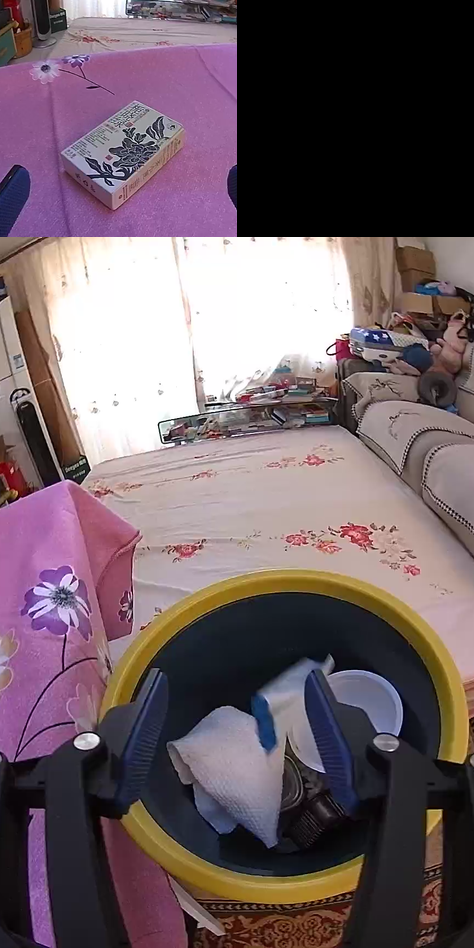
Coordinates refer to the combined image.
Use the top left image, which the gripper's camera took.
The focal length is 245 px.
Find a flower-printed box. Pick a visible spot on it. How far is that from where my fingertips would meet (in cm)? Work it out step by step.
Where the fingertips would meet: at (125, 165), depth ≈ 13.1 cm
Flower-printed box: at (124, 153), depth ≈ 22.4 cm
Forward = object depth − fingertip depth = 22.4 − 13.1 = 9.3 cm
Right of the fingertips ≈ -0.1 cm
Down from the fingertips ≈ 1.4 cm
Distance = √(forward² + right² + down²) = √(9.3² + (-0.1)² + 1.4²) = 9.4 cm
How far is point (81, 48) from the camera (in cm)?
173.6
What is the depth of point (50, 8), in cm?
235.6
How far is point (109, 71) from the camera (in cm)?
38.6
